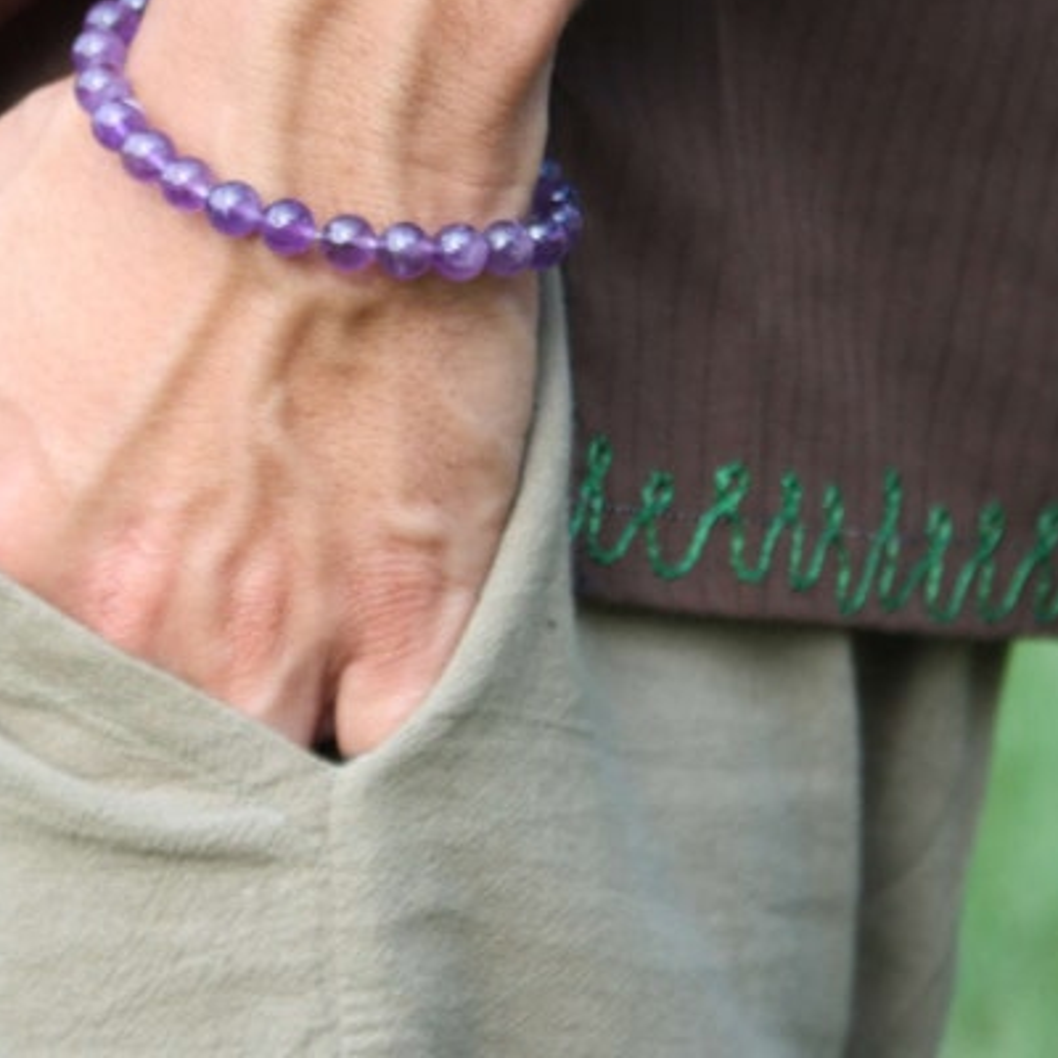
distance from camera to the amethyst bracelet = 60.4 centimeters
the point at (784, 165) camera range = 67.1 centimeters
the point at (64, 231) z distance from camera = 61.6 centimeters
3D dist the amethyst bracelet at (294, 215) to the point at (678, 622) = 10.6 centimeters
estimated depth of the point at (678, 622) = 66.9 centimeters
